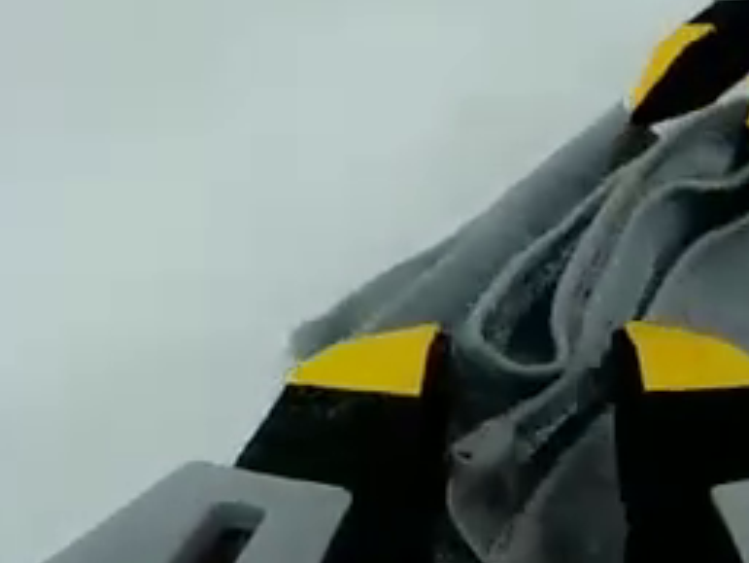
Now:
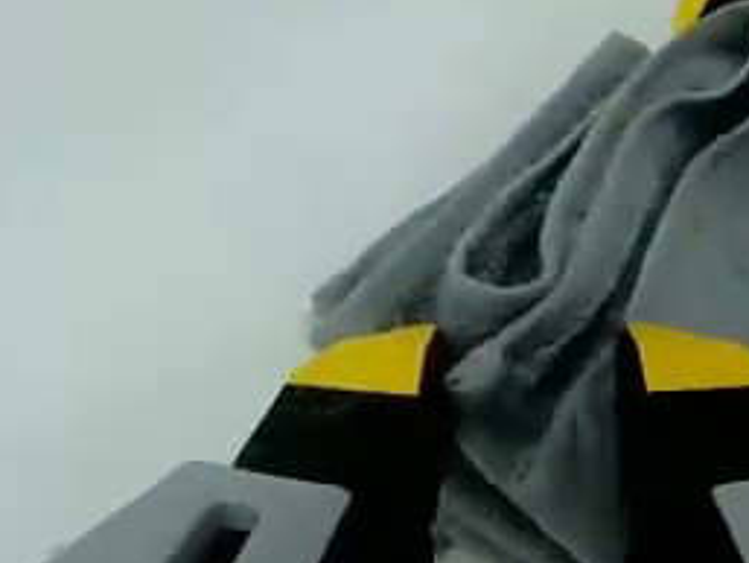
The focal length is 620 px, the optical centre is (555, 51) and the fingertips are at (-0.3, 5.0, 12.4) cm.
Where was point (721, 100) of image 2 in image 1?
[722, 192]
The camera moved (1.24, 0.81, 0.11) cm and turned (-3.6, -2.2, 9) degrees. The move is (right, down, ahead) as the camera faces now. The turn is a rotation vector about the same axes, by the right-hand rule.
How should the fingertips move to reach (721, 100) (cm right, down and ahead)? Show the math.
Match in image 1: (722, 192)
Lens distortion: too large to triangulate
Depth: about 17.6 cm
Right of the camera = (x - centre x) * depth / focal length = (721 - 555) * 17.6 / 620 = 4.7 cm
Down from the camera = (y - centre y) * depth / focal length = (100 - 51) * 17.6 / 620 = 1.4 cm
From the fingertips = (right, down, depth) - fingertips = (4.7, 1.4, 17.6) - (-0.3, 5.0, 12.4) = (5.0, -3.6, 5.2) cm
Would closing now pinch that exact spot? no
